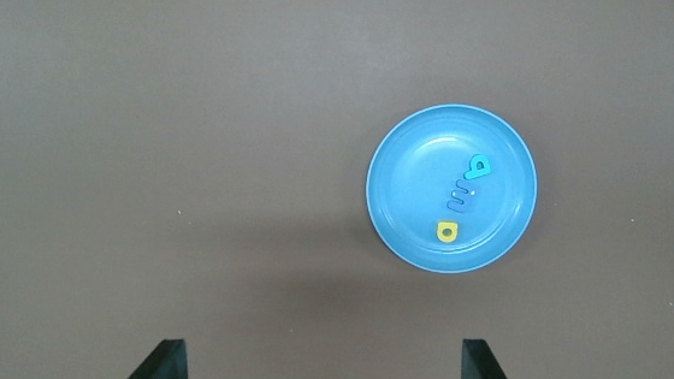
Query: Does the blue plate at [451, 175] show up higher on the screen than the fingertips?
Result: yes
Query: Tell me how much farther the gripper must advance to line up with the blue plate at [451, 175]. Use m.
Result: 0.393 m
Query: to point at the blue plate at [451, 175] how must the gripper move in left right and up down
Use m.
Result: right by 0.124 m / up by 0.026 m
